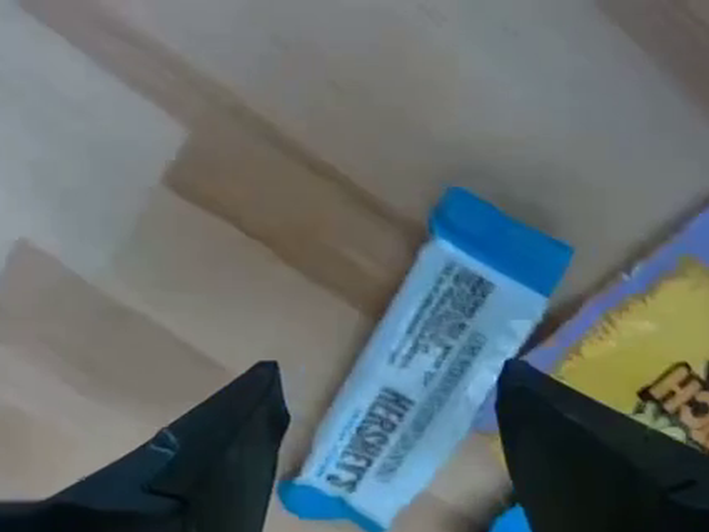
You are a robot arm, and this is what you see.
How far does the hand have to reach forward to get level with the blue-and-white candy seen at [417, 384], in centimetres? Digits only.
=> 1.3
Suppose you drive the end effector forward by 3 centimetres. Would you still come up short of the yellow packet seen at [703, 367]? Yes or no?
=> No.
